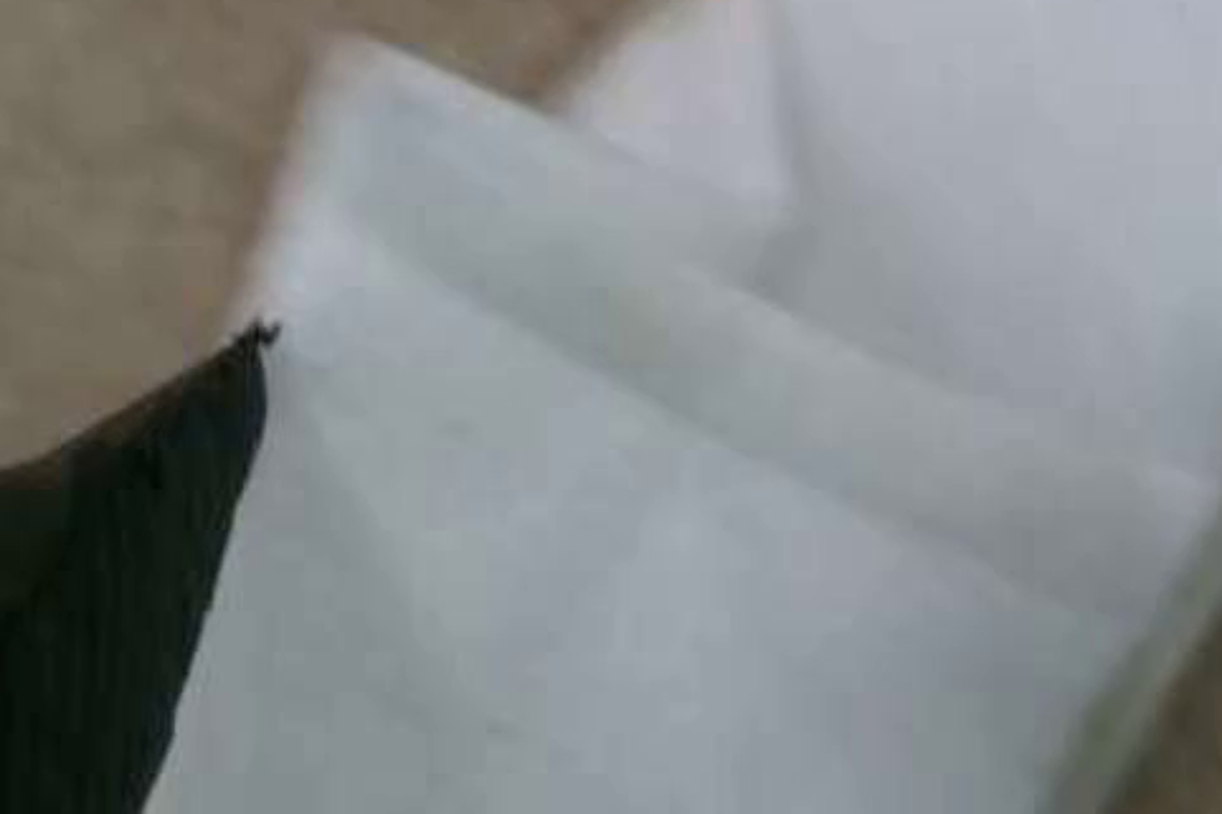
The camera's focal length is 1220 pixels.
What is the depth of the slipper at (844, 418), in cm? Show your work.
Physical span: about 12.3 cm
Edge pixels: (328, 76), (1188, 646)
Apparent span = sqrt((1188 - 328)^2 + (646 - 76)^2) = 1032 px
Depth = focal length * physical span / apparent span = 1220 * 12.3 / 1032 = 14.5 cm
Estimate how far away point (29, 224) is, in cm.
16.9
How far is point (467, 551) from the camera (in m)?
0.152
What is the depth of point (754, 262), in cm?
15.3
